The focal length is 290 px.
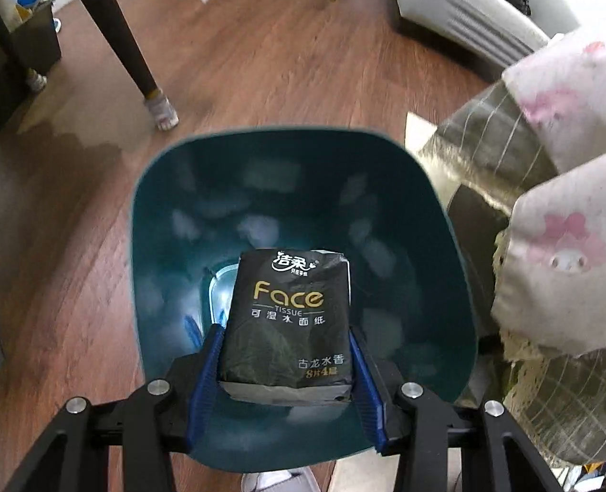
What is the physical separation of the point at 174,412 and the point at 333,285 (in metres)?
0.086

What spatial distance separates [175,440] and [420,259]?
234 mm

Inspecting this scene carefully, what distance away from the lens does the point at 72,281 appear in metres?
0.383

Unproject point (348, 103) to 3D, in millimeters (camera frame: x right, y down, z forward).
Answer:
(110, -335, 629)

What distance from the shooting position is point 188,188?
0.228 metres

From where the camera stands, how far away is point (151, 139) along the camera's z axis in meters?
0.501

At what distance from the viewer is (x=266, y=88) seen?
600mm

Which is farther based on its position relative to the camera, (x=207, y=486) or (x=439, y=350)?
(x=207, y=486)

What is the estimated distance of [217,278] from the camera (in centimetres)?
42.8

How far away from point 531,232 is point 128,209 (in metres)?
0.557

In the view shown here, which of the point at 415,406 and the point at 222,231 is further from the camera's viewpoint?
the point at 222,231

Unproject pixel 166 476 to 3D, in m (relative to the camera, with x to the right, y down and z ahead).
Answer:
(-0.028, 0.049, 0.042)

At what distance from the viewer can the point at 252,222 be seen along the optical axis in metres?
0.351

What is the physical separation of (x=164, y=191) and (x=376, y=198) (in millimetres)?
193

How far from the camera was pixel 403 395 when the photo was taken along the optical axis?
0.236 ft

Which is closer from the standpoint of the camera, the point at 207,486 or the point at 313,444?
the point at 313,444

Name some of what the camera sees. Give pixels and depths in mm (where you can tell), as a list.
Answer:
- black tissue pack [289,323]: 114 mm
- wooden floor [239,61]: 621 mm
- pink-printed cloth [582,209]
- teal bin [172,209]: 227 mm

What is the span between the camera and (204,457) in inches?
4.98
